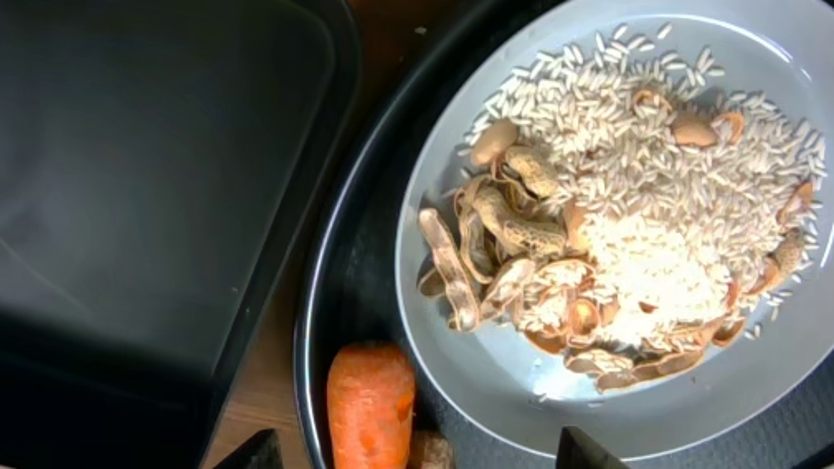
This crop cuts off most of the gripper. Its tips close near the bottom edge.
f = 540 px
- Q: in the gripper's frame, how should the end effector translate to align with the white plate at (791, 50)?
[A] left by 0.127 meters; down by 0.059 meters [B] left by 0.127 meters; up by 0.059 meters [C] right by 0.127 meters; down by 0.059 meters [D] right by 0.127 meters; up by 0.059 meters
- [D] right by 0.127 meters; up by 0.059 meters
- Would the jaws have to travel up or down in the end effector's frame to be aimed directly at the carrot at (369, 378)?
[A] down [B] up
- [A] down
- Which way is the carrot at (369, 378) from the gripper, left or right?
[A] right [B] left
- [B] left
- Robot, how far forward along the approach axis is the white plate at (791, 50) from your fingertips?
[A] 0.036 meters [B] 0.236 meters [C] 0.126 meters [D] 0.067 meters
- [C] 0.126 meters
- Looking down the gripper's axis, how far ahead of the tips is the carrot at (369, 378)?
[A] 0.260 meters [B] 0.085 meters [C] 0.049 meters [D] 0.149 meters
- [B] 0.085 meters
